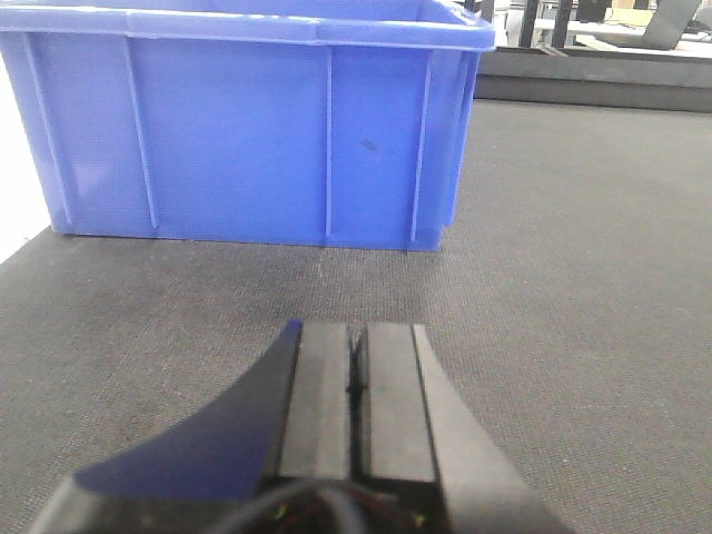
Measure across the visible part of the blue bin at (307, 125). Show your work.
Actual span ≈ 32.4 cm
Opposite edges: (23, 125), (467, 125)
Apparent span = 467 - 23 = 444 px
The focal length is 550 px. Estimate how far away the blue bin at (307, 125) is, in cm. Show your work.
Distance = focal length × actual span / apparent span = 550 × 32.4 / 444 = 40.1 cm
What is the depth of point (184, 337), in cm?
33.0
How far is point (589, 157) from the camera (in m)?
0.712
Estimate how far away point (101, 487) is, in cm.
6.4
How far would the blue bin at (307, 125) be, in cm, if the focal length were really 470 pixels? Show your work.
Distance = focal length × actual span / apparent span = 470 × 32.4 / 444 = 34.3 cm
